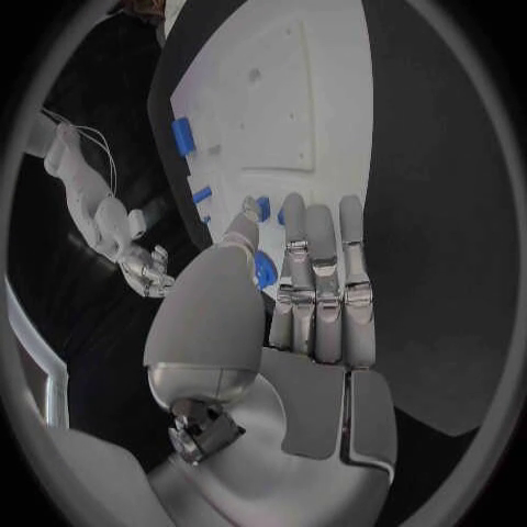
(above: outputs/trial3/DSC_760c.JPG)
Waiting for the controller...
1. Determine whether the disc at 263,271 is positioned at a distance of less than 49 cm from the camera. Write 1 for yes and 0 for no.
1
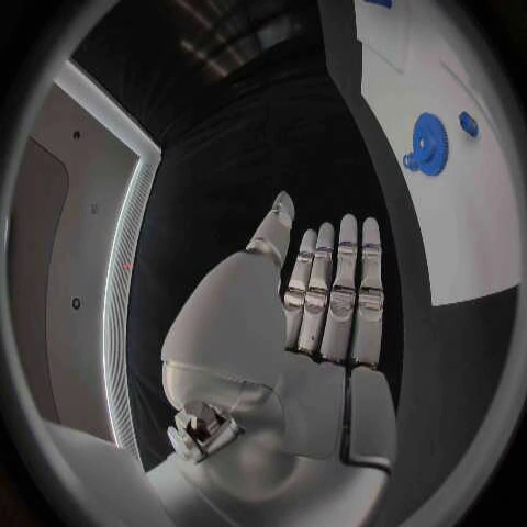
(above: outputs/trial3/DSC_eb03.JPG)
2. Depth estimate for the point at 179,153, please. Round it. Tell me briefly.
The camera is 112 cm from the point at 179,153.
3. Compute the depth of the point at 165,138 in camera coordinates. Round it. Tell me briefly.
Its depth is about 124 cm.
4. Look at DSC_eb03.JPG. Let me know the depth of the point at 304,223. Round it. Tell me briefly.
The depth is 60 cm.
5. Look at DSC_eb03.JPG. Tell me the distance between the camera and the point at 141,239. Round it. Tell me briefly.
Close to 111 cm.
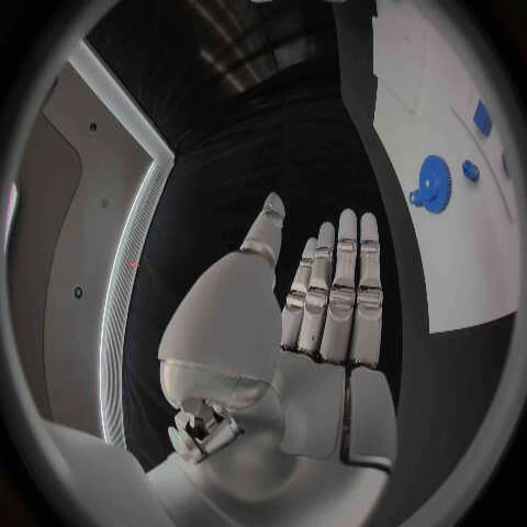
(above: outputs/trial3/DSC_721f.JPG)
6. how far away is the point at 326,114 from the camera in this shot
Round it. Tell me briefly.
That's 78 cm.
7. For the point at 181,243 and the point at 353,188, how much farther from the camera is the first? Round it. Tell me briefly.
Approximately 34 cm.
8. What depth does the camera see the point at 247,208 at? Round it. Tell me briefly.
It's roughly 80 cm from the lens.
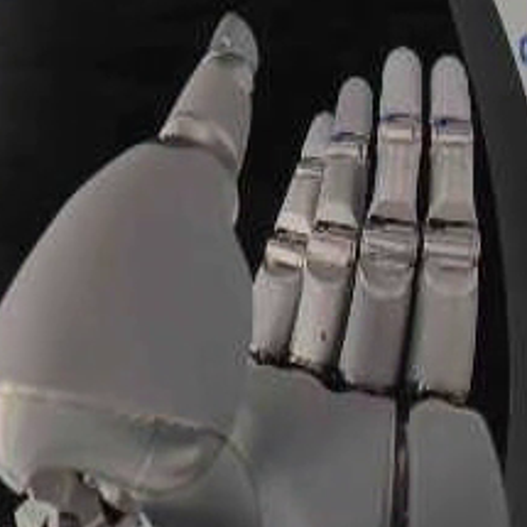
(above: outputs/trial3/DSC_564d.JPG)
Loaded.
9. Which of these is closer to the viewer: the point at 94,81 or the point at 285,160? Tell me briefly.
The point at 285,160, by the look of it.
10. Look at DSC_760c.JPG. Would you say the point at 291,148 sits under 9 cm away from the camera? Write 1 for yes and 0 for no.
0
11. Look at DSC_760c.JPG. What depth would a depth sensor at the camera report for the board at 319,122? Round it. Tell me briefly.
Depth: 10 cm.
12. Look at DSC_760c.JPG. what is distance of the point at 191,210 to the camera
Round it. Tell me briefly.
Its depth is about 48 cm.
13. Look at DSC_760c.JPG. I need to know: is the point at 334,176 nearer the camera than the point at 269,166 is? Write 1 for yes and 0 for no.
1
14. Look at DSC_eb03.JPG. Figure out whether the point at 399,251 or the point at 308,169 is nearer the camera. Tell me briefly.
The nearer one is the point at 399,251.
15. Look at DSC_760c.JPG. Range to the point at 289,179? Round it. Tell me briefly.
It's about 15 cm away.
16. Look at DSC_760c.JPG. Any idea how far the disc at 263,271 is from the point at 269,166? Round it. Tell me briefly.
Best guess: 15 cm.
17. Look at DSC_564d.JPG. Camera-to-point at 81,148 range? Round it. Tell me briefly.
About 74 cm.
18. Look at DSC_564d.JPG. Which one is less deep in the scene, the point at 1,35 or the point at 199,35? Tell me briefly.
The point at 199,35, it seems.
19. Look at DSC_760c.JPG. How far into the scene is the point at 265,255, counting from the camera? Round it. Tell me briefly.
Roughly 25 cm.
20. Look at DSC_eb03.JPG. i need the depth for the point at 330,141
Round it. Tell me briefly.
Approximately 61 cm.
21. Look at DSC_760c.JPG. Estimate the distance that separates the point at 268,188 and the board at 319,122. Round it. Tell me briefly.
I'd say 9 cm.
